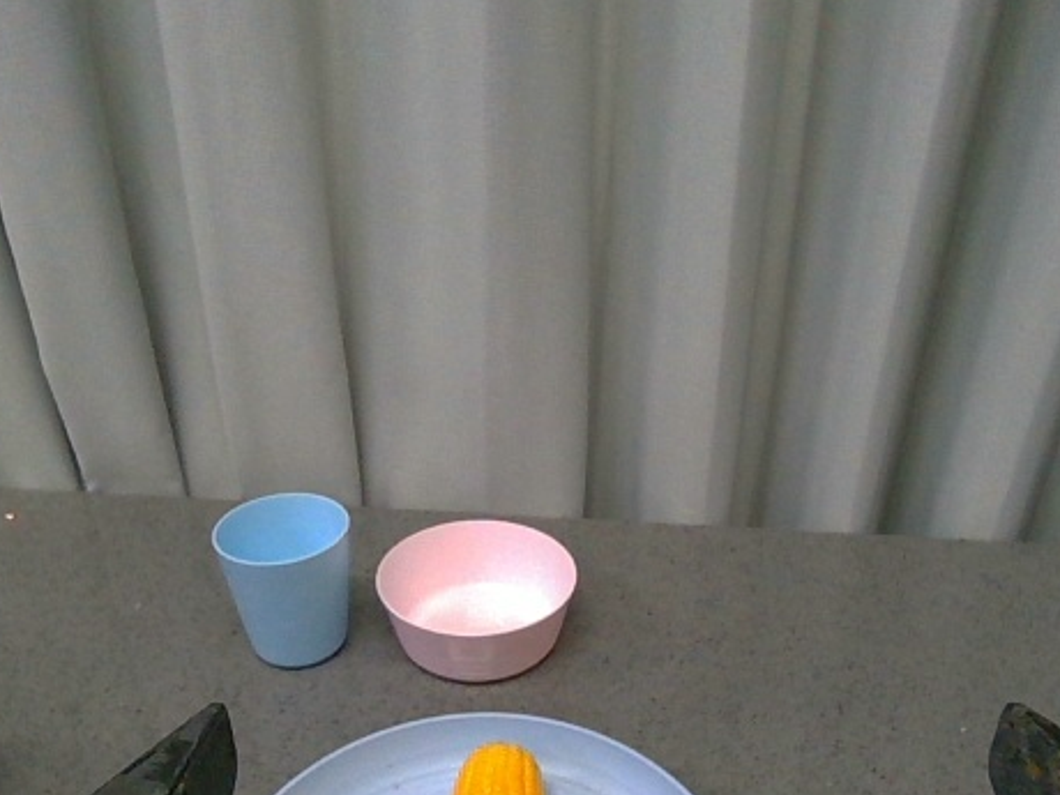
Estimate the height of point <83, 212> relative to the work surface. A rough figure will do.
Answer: Its height is 230 mm.
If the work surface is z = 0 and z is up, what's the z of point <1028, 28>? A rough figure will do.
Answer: It's 334 mm up.
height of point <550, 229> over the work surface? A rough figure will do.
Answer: Its height is 219 mm.
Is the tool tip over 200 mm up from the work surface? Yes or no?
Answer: yes
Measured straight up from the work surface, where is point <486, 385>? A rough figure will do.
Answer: It's 113 mm up.
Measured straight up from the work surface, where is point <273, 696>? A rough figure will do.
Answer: Its height is 0 mm.
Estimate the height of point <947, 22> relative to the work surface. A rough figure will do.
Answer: It's 338 mm up.
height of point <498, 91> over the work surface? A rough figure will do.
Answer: Its height is 302 mm.
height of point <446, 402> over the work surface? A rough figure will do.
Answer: It's 95 mm up.
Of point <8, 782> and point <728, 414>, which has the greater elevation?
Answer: It's point <728, 414>.
